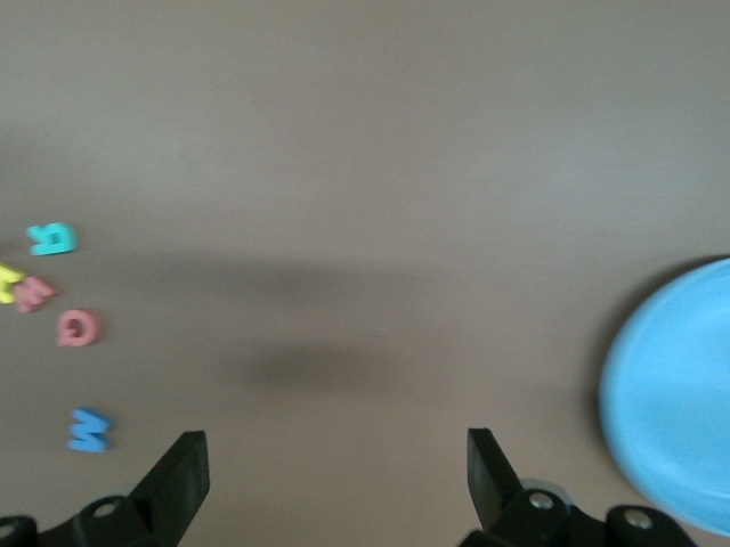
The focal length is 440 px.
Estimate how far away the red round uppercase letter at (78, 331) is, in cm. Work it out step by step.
Actual size ≈ 3.1 cm
Endpoints: (78, 310), (78, 345)
Size in the image = 345 - 310 = 35 px
Depth = focal length * actual size / size in the image = 440 * 3.1 / 35 = 39.0 cm
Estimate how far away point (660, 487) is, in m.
0.304
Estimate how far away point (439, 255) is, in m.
0.328
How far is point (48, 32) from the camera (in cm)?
35.6
